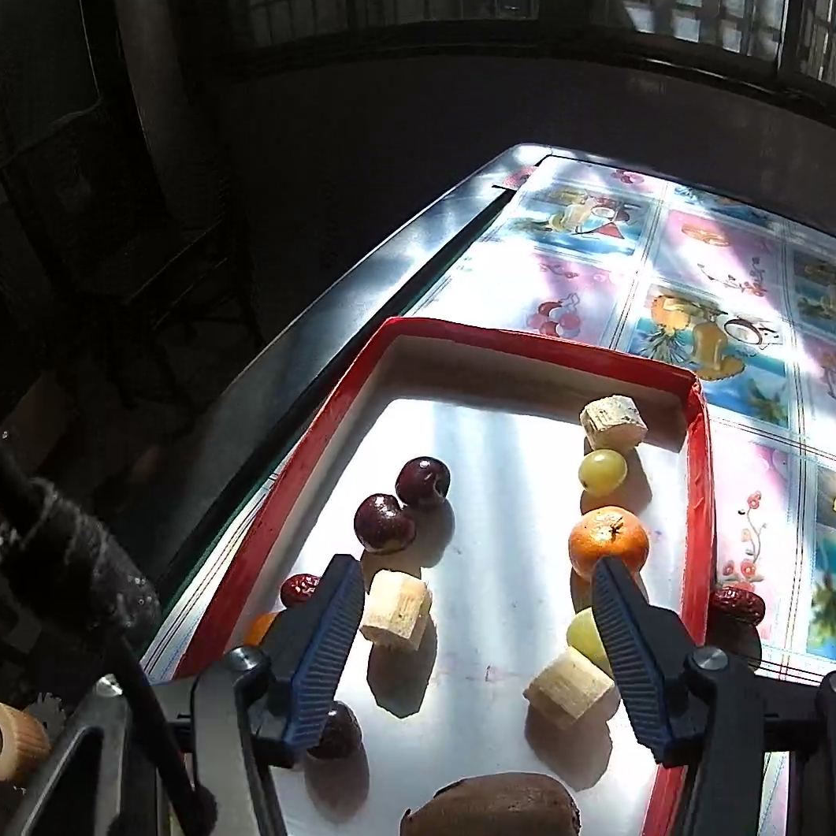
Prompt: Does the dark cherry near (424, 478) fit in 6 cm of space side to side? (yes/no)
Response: Yes

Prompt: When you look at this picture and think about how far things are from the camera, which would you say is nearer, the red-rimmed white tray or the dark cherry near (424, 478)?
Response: The dark cherry

